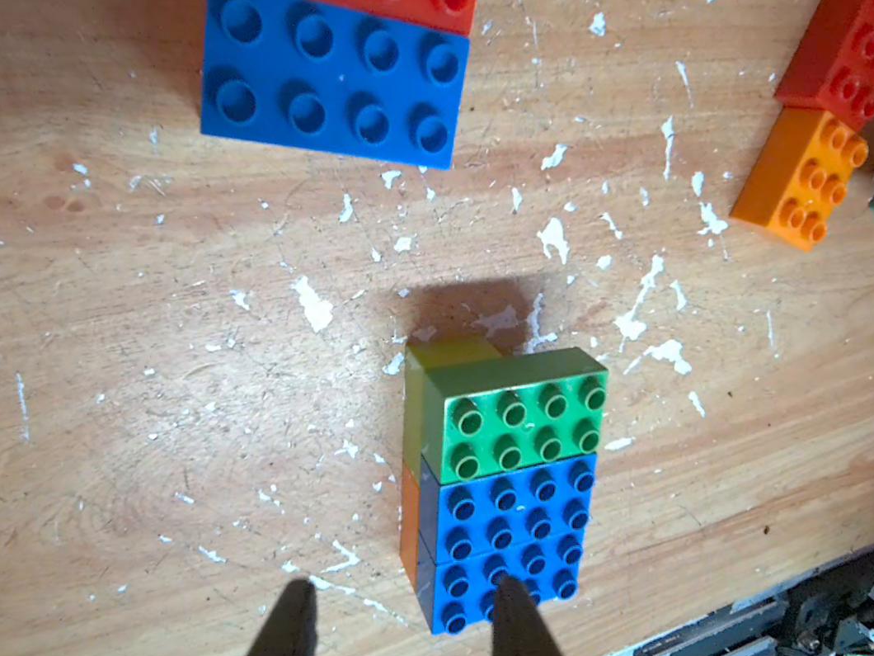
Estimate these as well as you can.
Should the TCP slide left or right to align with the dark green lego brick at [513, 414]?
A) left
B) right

B

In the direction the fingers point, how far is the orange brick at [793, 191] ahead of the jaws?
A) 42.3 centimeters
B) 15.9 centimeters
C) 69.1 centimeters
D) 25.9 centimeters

B

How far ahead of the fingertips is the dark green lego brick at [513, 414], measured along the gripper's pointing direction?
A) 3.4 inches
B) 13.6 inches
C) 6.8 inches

A

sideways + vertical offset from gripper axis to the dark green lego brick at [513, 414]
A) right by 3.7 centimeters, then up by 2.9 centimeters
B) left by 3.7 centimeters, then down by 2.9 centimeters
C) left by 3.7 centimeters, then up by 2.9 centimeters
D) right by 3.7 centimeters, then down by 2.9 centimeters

D

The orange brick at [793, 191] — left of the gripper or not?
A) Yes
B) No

B

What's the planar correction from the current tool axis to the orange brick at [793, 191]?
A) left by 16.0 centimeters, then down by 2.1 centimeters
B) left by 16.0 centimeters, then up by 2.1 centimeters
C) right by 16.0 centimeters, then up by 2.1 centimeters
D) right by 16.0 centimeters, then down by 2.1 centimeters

C

